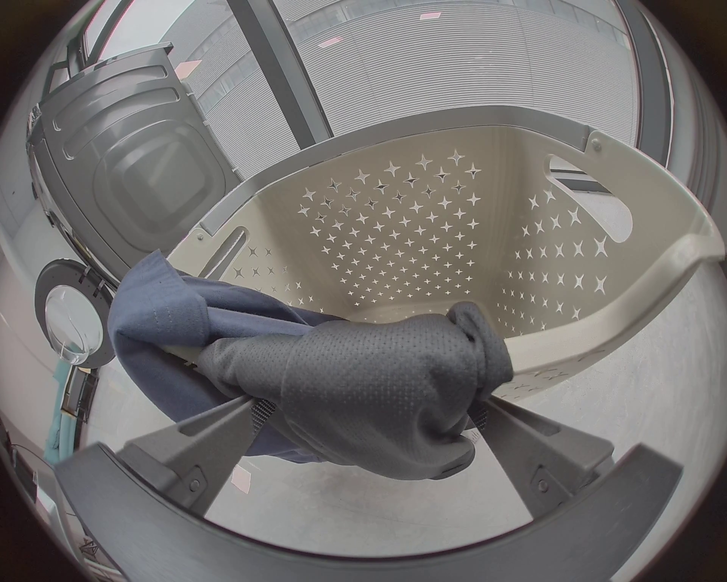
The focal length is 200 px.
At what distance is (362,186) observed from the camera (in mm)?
243

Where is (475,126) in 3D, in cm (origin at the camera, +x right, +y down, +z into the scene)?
(12.3, -18.2, 15.9)

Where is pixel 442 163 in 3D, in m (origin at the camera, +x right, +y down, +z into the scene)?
(0.095, -0.155, 0.203)

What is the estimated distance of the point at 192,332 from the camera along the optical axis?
0.254 ft

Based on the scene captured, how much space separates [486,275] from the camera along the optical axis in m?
0.311

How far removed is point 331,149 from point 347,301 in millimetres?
297

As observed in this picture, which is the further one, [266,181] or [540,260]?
[266,181]

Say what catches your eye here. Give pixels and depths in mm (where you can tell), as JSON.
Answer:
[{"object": "blue garment", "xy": [158, 311]}, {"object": "black garment", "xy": [372, 379], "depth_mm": 49}]

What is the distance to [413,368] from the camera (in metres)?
0.048

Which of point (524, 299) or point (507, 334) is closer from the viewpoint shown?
point (524, 299)

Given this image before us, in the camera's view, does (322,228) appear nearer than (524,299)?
No

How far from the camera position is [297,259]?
1.050ft

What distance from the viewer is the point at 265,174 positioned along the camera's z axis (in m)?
0.230

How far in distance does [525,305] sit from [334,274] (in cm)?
31.6

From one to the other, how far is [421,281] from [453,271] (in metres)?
0.065

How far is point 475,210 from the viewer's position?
9.38 inches

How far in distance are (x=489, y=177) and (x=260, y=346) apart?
28.3 centimetres

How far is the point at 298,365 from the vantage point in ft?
0.183
